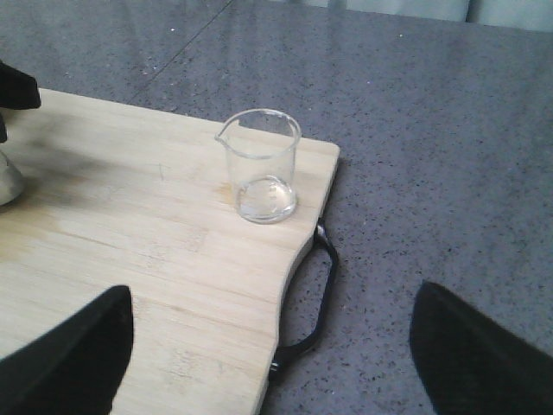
> What is the distance between the camera and point <413, 116>? Tell me briefly.
40.4 centimeters, roughly.
> Could you estimate how far point <79, 375> is from the camera? Tell me briefly.
8.4 centimeters or so.
> How far does point <293, 378> lie from the point of view of this shot? Tell me briefly.
Depth: 22.5 centimeters.
